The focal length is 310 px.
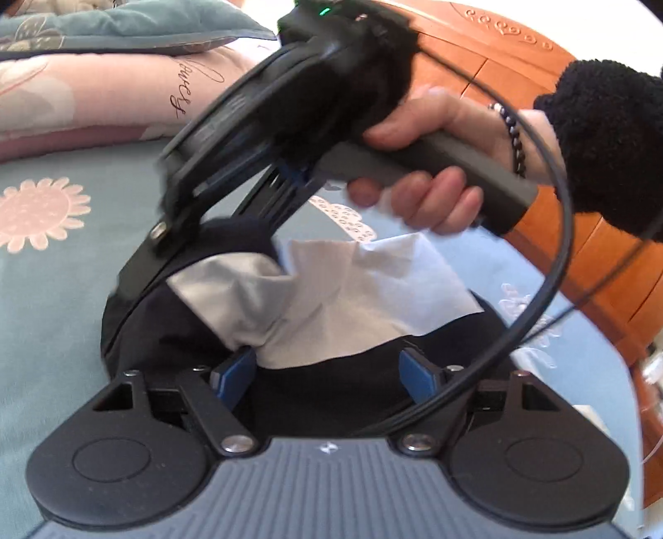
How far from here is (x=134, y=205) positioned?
271 millimetres

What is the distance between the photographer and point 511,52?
61.3 cm

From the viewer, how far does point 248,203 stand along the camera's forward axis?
17.3cm

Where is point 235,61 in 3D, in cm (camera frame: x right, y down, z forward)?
(-16.0, -38.2, 42.7)

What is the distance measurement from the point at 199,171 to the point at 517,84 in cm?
95.4

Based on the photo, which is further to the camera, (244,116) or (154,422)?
(244,116)

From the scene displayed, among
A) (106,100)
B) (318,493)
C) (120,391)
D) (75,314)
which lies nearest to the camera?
(318,493)

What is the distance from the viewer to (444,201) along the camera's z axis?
136 millimetres

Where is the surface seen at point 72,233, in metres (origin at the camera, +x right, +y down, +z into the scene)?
(-0.228, -0.042, 0.207)

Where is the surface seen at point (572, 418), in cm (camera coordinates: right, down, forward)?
(6.2, 3.5, 5.5)

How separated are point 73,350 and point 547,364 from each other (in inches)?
19.96

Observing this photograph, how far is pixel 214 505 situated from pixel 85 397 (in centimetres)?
14.7

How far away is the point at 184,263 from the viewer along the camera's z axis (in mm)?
129

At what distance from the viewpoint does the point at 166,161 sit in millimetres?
107

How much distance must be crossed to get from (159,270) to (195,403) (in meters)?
0.078

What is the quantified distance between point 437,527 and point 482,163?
0.150m

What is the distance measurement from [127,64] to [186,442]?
47.0cm

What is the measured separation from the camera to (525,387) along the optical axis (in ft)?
0.249

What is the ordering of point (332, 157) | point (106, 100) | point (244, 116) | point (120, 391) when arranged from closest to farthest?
point (120, 391), point (244, 116), point (332, 157), point (106, 100)

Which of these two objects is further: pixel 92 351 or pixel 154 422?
pixel 92 351

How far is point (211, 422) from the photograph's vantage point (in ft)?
0.213

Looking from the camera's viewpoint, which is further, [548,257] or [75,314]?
[548,257]

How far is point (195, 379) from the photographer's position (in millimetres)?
84
